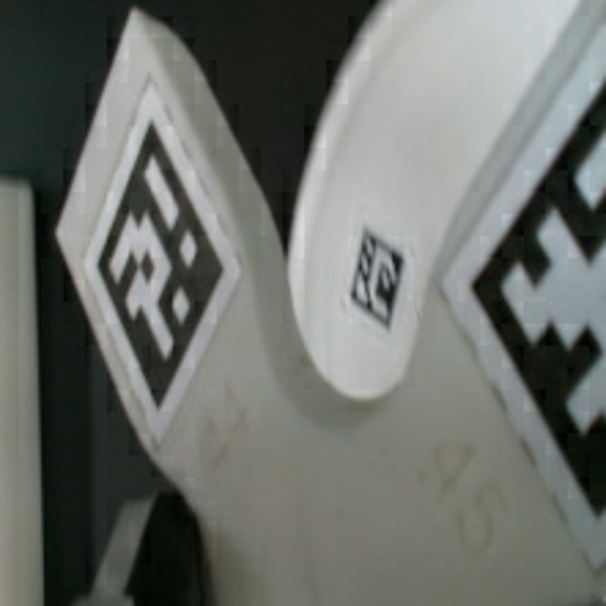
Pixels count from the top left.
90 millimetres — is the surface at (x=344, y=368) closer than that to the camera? no
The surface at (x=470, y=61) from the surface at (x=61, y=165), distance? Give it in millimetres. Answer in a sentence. From the surface at (x=470, y=61) to the surface at (x=61, y=165) it is 213 millimetres.
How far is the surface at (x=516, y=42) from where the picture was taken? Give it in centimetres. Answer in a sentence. Relative to the camera, the surface at (x=516, y=42) sits at a depth of 18.4 centimetres.
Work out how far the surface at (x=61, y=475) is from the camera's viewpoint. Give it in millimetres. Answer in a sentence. The surface at (x=61, y=475) lies at roughly 248 millimetres from the camera.
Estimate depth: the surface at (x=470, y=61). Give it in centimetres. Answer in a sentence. From the viewpoint of this photo, the surface at (x=470, y=61) is 18.9 centimetres away.
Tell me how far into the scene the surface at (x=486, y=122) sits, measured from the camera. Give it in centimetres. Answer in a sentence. In this image, the depth of the surface at (x=486, y=122) is roughly 18.8 centimetres.
